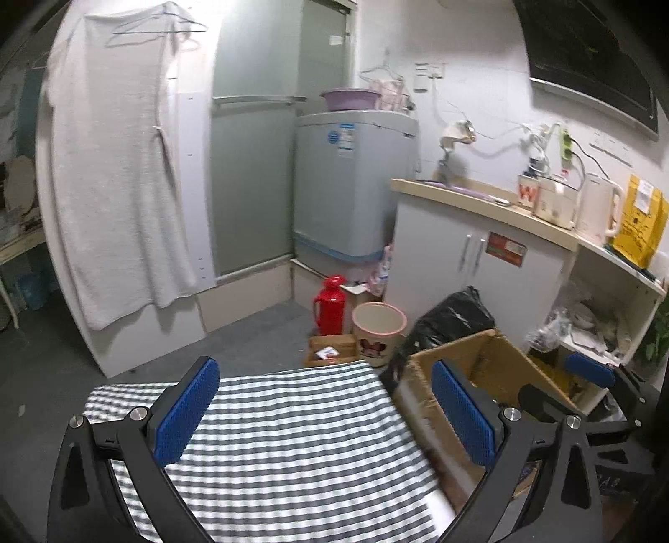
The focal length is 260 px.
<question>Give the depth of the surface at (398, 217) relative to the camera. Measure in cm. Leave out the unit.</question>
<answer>100.4</answer>
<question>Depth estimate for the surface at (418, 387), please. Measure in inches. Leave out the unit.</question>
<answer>13.0</answer>
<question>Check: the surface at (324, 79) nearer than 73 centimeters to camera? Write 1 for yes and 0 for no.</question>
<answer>0</answer>
